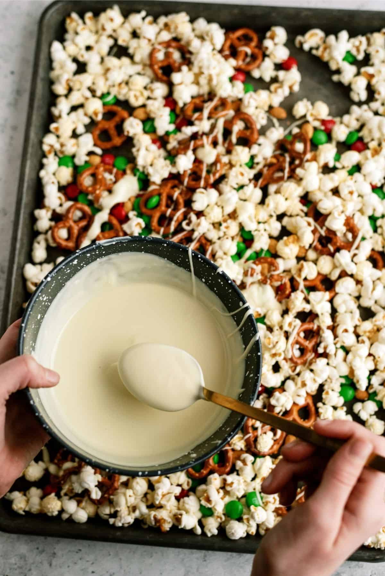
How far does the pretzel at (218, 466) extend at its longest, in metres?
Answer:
It's 0.044 metres long.
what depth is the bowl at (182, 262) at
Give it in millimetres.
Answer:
Roughly 545 millimetres.
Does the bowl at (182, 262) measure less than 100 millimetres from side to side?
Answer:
nope
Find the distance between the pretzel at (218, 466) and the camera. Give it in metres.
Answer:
About 0.611 metres from the camera.
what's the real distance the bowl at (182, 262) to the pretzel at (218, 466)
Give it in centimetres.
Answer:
~16.5 centimetres
